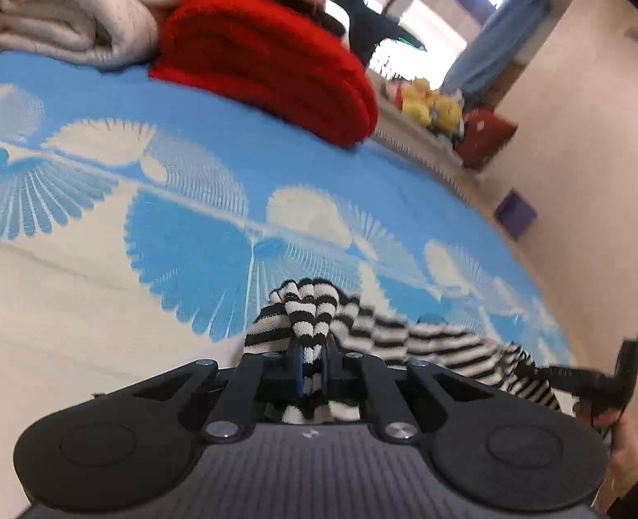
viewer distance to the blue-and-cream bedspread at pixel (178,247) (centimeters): 25.2
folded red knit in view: Yes.
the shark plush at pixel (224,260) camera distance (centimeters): No shark plush visible.
